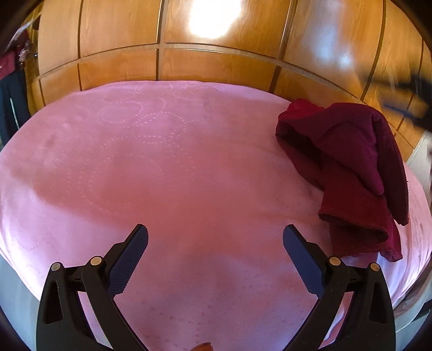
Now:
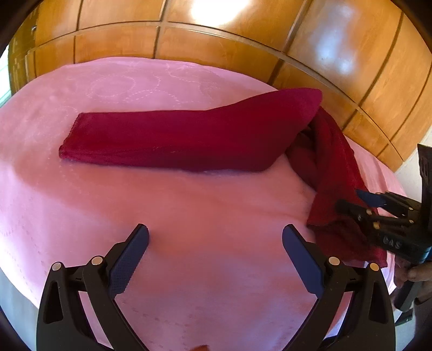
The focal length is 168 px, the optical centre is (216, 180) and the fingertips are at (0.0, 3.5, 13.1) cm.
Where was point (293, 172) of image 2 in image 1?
[299, 176]
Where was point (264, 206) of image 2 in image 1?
[267, 210]
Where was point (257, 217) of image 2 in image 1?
[260, 220]
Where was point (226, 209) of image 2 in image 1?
[228, 214]
